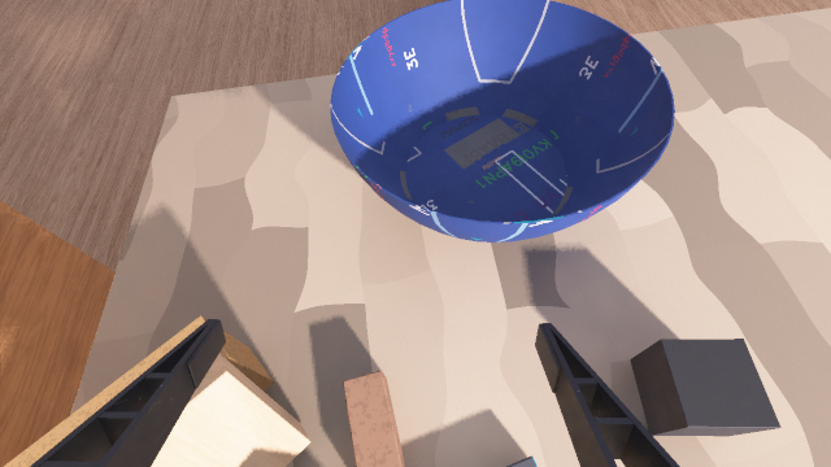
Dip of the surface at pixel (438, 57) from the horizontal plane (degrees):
64
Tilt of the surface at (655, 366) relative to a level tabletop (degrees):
90
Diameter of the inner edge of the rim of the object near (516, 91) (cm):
21.2
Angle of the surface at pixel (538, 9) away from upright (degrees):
10
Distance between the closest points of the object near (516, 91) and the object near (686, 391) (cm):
7.4
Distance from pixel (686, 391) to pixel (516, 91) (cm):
25.6
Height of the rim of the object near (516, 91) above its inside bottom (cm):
8.3
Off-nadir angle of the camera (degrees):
32
